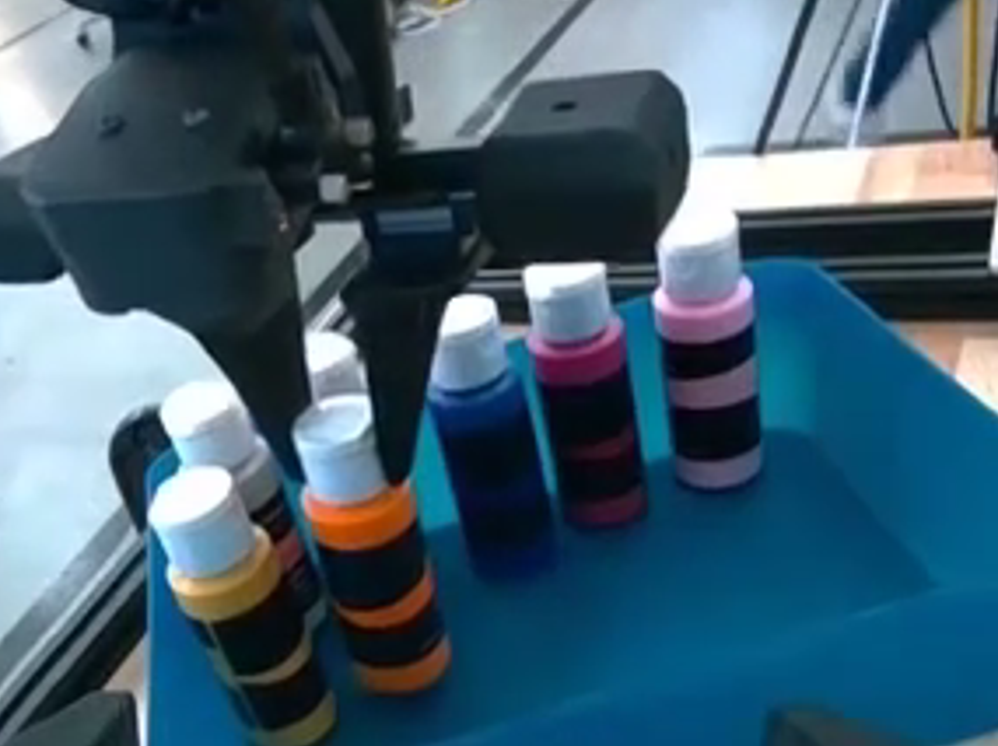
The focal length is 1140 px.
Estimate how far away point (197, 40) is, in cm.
24.8
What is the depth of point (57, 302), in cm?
300.4
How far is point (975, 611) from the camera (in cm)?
27.7
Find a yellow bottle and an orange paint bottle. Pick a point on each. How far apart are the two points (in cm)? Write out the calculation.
Yellow bottle: pixel (239, 593), depth ≈ 33.8 cm
Orange paint bottle: pixel (376, 555), depth ≈ 34.2 cm
Gap in the image plane ≈ 4.2 cm
Depth gap = 34.2 − 33.8 = 0.4 cm
Total distance = √(gap in the image plane² + depth gap²) = √(4.2² + 0.4²) = 4.2 cm
